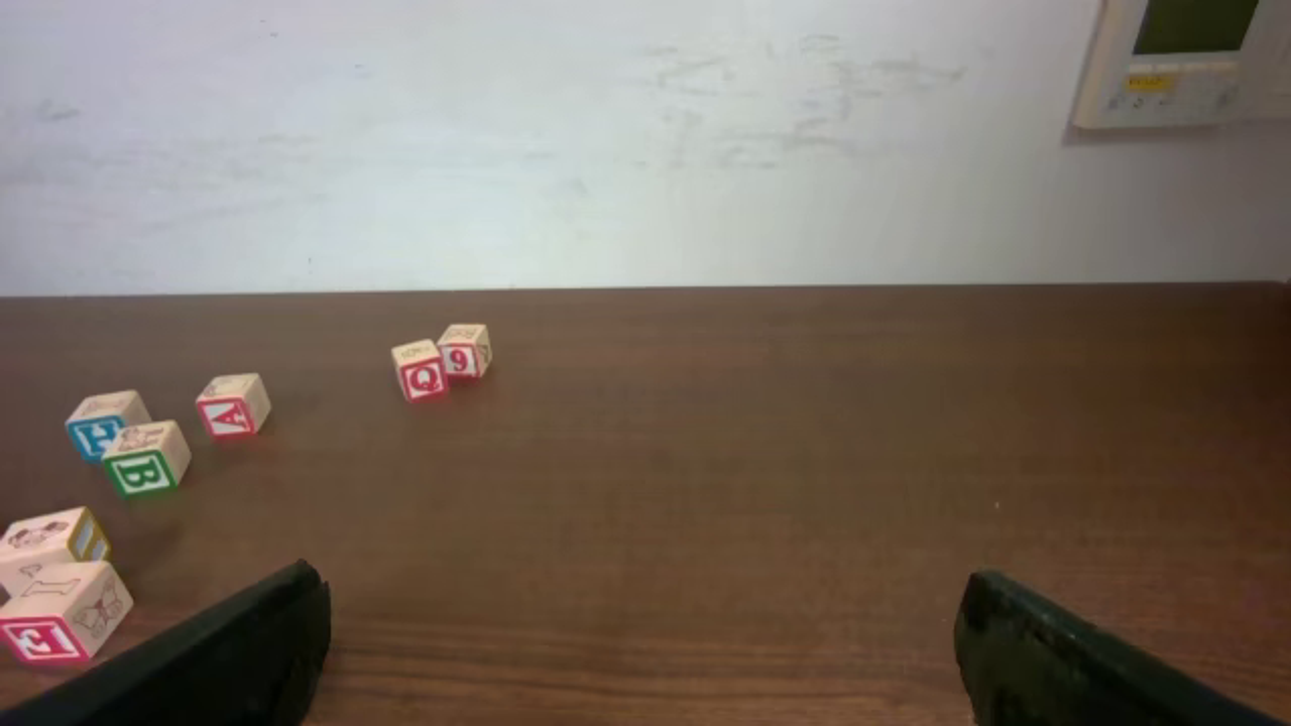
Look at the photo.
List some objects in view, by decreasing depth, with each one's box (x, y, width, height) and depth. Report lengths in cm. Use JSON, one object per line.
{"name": "white wall thermostat", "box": [1073, 0, 218, 129], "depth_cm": 50.1}
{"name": "wooden alphabet block", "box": [438, 325, 54, 54], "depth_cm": 47.5}
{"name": "wooden alphabet block", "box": [391, 339, 57, 62], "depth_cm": 45.5}
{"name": "wooden alphabet block", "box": [196, 373, 74, 65], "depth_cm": 42.1}
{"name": "wooden alphabet block", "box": [67, 391, 84, 71], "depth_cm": 40.1}
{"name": "wooden alphabet block", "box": [103, 421, 89, 75], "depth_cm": 37.3}
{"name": "wooden alphabet block", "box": [0, 506, 111, 91], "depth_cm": 30.7}
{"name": "wooden alphabet block", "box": [0, 563, 133, 100], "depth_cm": 27.4}

